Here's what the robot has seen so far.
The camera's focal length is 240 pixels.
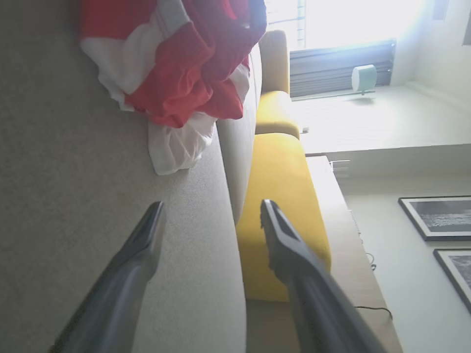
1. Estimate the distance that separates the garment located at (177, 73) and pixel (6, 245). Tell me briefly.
5.0 inches
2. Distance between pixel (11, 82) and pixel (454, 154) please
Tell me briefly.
~103.0 inches
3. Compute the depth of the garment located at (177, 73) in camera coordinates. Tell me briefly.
Close to 5.5 inches.
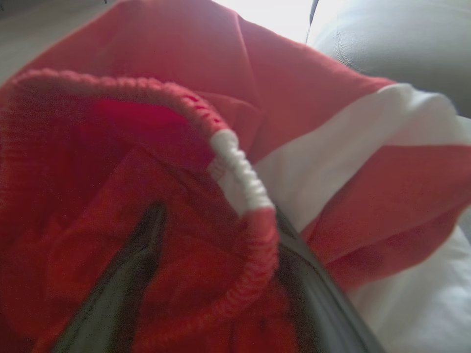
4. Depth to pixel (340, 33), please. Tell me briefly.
18.6 inches, roughly.
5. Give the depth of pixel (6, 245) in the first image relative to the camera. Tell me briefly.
Depth: 3.9 inches.
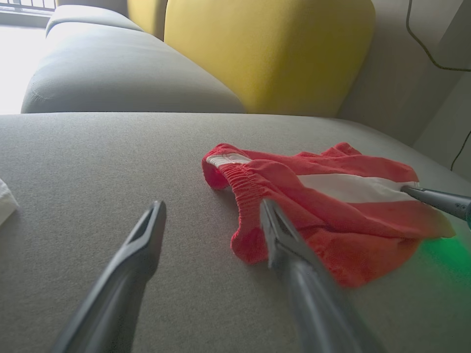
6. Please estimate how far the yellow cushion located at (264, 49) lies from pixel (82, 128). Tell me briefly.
About 22.5 inches apart.
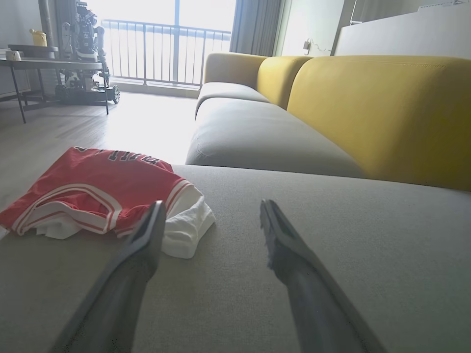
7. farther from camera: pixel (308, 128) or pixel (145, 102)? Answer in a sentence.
Pixel (145, 102) is farther.
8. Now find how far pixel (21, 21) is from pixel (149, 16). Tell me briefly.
Around 66.0 inches.
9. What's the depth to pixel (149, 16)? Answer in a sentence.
It's roughly 138.2 inches from the lens.
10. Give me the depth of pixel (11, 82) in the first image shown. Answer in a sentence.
It's 4.0 inches away.
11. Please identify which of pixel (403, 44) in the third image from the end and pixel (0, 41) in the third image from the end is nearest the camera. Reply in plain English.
Pixel (403, 44) in the third image from the end, it seems.
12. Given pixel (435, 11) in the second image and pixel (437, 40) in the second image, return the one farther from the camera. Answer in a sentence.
The more distant is pixel (435, 11) in the second image.
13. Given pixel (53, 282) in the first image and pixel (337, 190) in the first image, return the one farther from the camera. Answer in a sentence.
Pixel (337, 190) in the first image lies farther out.
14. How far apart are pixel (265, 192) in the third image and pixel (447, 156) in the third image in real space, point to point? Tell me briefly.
roughly 32.4 inches
